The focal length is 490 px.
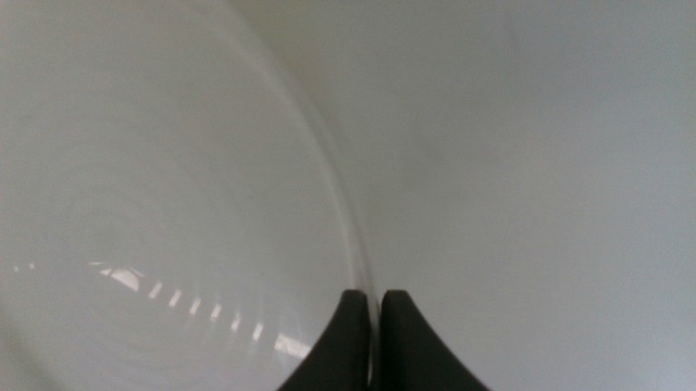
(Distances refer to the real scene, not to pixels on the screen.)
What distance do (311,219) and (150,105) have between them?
60 millimetres

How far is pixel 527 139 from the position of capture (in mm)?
145

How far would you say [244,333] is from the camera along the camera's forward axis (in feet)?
0.546

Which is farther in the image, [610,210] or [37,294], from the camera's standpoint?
[37,294]

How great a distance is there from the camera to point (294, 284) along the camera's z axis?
0.525 ft

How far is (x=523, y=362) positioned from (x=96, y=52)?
168mm

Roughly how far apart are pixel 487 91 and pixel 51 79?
0.438 ft

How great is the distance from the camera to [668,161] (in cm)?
14.0

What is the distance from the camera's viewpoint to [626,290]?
153 millimetres

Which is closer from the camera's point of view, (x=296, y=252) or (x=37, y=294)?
(x=296, y=252)

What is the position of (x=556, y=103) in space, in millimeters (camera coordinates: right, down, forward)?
(62, -27, 141)

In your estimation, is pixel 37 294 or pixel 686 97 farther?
pixel 37 294

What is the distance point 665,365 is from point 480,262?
2.64 inches

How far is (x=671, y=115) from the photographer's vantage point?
137mm

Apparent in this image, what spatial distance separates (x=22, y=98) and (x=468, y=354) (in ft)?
0.551

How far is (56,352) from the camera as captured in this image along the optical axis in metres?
0.185

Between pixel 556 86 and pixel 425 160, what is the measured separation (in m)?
0.042

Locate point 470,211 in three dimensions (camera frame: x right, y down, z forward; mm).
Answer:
(41, 4, 155)

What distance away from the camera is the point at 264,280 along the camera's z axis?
0.528ft

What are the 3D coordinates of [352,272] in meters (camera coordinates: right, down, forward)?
(0.004, 0.025, 0.162)

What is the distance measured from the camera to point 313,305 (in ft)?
0.526
